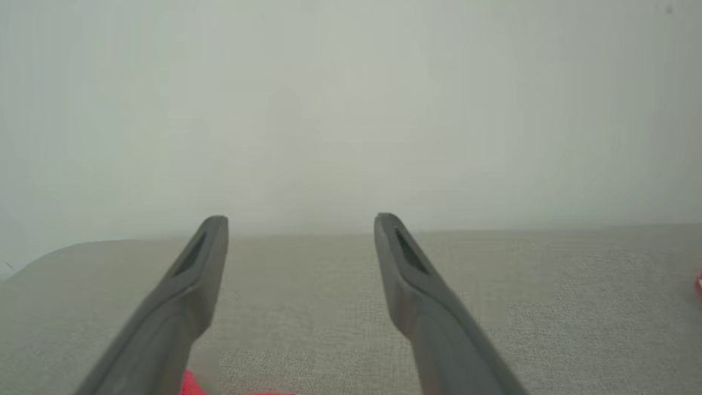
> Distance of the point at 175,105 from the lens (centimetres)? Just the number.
61.1
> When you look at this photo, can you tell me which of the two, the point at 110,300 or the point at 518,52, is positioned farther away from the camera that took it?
point at 518,52
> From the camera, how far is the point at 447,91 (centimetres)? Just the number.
52.7
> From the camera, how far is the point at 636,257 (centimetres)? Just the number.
36.4
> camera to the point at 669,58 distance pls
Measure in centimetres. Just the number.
46.8
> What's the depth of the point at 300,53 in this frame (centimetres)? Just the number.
54.1
